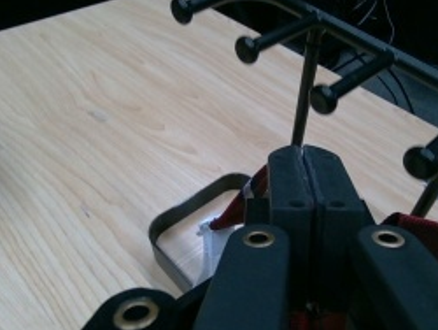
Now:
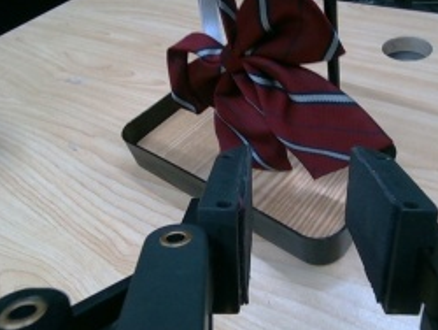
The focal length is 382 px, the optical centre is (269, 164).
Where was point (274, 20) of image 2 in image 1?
hidden
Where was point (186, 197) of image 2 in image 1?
hidden
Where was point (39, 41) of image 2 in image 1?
[66, 46]
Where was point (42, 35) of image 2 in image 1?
[71, 40]
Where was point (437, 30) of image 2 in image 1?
out of view
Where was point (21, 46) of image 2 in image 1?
[46, 47]
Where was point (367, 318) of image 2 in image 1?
out of view
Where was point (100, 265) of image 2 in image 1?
out of view
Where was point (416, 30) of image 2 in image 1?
out of view
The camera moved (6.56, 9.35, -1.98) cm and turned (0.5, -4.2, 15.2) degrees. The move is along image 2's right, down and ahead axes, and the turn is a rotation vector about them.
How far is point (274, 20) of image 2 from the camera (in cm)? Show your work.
In image 1: hidden, so can't triangulate
Estimated depth ~ 18.4 cm
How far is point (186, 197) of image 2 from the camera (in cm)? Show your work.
In image 1: hidden, so can't triangulate
Estimated depth ~ 28.5 cm
